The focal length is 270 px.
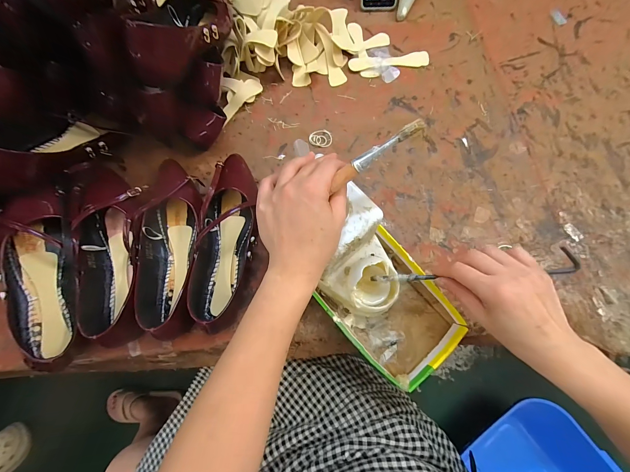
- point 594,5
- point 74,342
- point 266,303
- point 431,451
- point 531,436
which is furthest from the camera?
point 531,436

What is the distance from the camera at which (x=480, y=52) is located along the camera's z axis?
0.54 m

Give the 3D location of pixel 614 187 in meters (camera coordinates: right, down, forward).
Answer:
(0.486, -0.080, 0.436)

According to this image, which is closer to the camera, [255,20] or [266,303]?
[266,303]

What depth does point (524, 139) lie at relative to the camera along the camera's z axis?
1.529 ft

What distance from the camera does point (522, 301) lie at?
0.26 meters

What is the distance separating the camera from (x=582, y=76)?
51.3 centimetres

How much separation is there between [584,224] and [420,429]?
39.5 centimetres

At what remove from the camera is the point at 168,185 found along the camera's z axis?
414mm

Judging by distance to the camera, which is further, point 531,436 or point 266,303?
point 531,436

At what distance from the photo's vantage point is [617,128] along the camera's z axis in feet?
1.55

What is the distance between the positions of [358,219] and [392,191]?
0.17 meters

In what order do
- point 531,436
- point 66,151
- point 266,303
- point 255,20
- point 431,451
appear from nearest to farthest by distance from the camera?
point 266,303 → point 431,451 → point 66,151 → point 255,20 → point 531,436

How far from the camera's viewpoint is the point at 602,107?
19.16 inches

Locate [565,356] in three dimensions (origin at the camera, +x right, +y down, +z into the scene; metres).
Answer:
(0.230, 0.111, 0.247)

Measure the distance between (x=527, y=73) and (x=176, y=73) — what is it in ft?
2.02

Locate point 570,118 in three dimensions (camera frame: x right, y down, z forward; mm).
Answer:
(455, -211, 478)

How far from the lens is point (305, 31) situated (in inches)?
20.89

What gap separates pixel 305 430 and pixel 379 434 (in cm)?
9.9

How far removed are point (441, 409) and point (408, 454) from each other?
2.502 ft

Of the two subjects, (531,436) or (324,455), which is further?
(531,436)

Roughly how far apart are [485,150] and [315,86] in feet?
1.09

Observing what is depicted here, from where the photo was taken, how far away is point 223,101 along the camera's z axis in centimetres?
48.5
